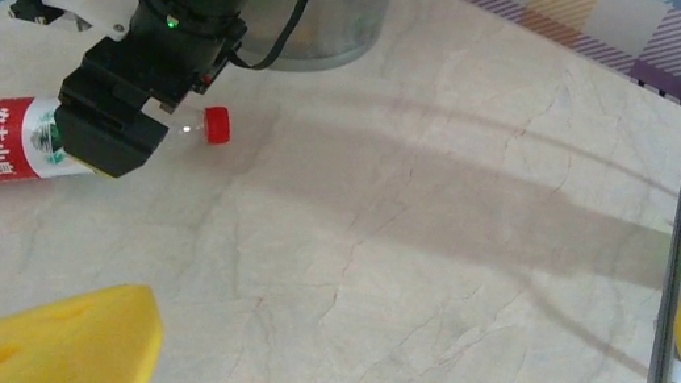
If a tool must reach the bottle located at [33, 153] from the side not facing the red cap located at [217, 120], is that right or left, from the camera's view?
Left.
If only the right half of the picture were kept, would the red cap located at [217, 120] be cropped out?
Yes.
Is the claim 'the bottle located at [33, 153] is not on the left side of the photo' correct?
No.
